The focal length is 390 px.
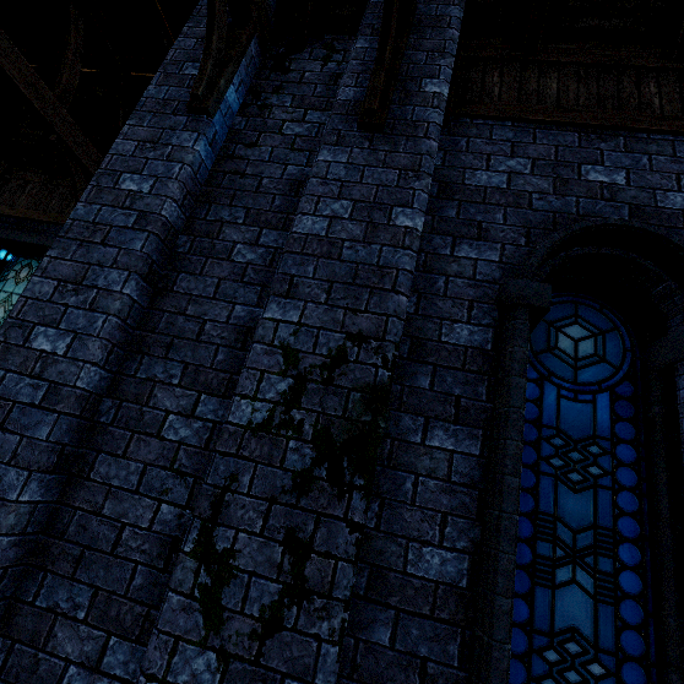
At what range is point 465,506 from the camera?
8.06ft

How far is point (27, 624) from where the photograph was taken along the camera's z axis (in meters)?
2.39

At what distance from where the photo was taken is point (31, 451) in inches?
98.2

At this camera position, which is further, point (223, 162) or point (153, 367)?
point (223, 162)

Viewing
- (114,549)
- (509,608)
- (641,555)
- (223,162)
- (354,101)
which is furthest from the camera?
(223,162)

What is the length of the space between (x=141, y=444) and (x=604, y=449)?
132 inches

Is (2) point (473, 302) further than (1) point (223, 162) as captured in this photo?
No

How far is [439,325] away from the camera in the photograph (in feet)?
9.59

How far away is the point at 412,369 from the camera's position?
2.81 meters

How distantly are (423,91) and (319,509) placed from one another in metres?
3.52

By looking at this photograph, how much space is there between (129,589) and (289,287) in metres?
2.17

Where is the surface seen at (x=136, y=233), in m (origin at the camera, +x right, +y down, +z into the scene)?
(-1.65, -0.87, 3.11)

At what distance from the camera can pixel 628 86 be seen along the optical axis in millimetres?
3679

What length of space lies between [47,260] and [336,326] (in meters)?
2.41

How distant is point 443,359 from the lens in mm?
2821

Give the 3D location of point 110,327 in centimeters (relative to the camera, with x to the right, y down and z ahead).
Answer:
(-169, -11, 284)

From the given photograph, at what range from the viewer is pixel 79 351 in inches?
108

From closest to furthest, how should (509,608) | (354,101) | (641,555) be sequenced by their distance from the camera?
(509,608)
(641,555)
(354,101)

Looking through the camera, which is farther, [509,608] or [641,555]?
[641,555]

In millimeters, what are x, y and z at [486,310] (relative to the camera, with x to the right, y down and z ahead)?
(1073, -238, 2942)

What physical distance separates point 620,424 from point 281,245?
3.00 meters

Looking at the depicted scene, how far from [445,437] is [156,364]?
218 cm

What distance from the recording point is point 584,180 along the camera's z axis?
3323mm
